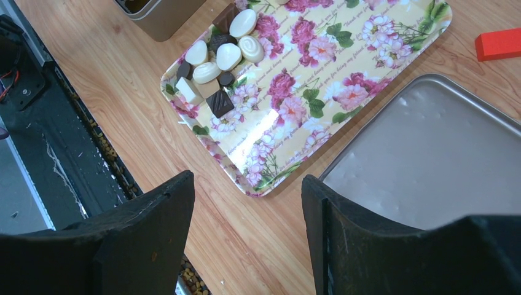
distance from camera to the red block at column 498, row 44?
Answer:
Seen from the camera, the red block at column 498, row 44 lies at a depth of 25.7 cm.
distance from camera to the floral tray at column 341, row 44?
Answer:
Seen from the camera, the floral tray at column 341, row 44 lies at a depth of 30.7 cm.
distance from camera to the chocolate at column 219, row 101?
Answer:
Seen from the camera, the chocolate at column 219, row 101 lies at a depth of 32.1 cm.
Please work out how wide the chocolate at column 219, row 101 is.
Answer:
The width of the chocolate at column 219, row 101 is 2.7 cm.
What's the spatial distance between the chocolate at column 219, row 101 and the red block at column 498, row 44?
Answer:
The distance of the chocolate at column 219, row 101 from the red block at column 498, row 44 is about 29.4 cm.
